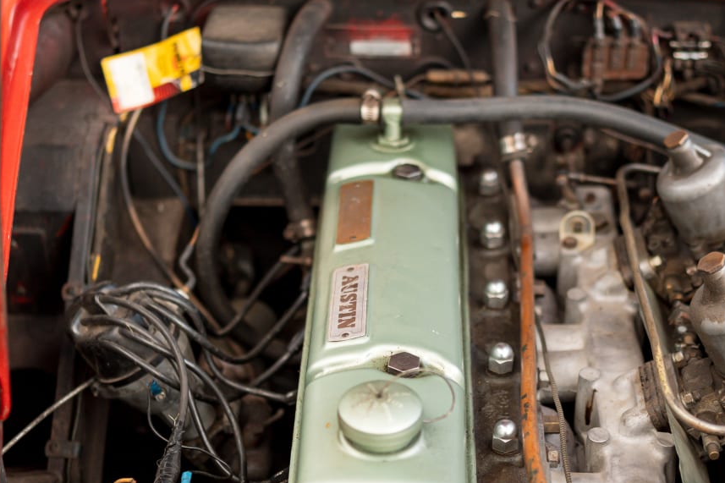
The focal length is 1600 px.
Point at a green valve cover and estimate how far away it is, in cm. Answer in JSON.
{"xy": [376, 354], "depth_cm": 131.1}
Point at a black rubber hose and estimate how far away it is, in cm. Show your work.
Pixel: (414, 116)
Edges: (206, 203), (675, 125)
Apparent size = sqrt((675 - 206)^2 + (203 - 125)^2) = 475 px
Real size: about 46.5 cm
Distance from the camera = focal length * real size / apparent size = 1600 * 46.5 / 475 = 156.6 cm
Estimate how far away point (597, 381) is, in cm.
145.8
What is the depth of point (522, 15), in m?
1.692
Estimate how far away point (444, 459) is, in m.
1.235
